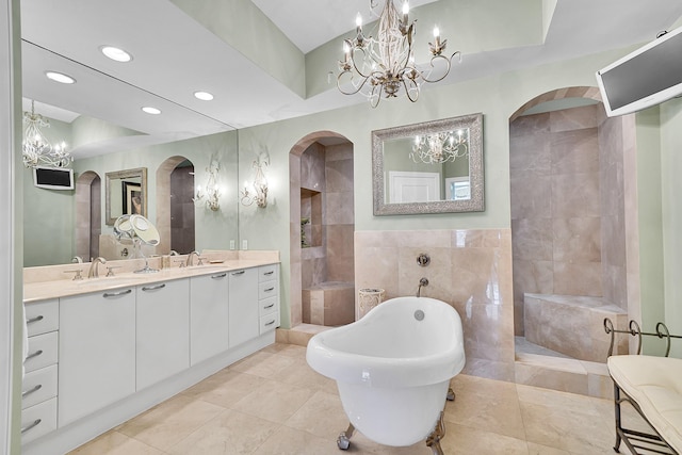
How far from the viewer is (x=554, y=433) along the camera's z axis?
170cm

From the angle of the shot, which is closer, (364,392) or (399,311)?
(364,392)

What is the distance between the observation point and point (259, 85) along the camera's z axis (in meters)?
2.46

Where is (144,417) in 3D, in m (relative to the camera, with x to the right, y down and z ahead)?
(-1.26, 1.21, 1.92)

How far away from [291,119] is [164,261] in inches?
74.6

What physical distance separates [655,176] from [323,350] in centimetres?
237

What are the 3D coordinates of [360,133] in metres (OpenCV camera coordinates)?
(0.19, -0.89, 2.86)

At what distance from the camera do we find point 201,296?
2.35 m

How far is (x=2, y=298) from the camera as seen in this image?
1079 mm

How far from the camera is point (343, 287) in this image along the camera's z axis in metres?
3.74

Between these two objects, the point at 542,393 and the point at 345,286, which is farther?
the point at 345,286

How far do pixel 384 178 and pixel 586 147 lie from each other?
2.13 meters

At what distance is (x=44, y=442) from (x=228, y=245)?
2090mm

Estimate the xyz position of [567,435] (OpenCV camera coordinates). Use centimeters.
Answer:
(127, 116, 168)

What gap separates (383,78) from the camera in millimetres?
1548

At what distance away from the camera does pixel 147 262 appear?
2.62 meters

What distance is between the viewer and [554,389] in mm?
2150

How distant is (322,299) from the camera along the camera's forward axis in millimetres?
3457

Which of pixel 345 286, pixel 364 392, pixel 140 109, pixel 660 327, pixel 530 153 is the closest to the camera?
pixel 364 392

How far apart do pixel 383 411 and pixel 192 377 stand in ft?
5.66

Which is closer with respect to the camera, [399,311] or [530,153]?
[399,311]

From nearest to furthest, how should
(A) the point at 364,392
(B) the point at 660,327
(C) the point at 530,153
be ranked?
(A) the point at 364,392 → (B) the point at 660,327 → (C) the point at 530,153

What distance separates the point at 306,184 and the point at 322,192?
0.43 metres
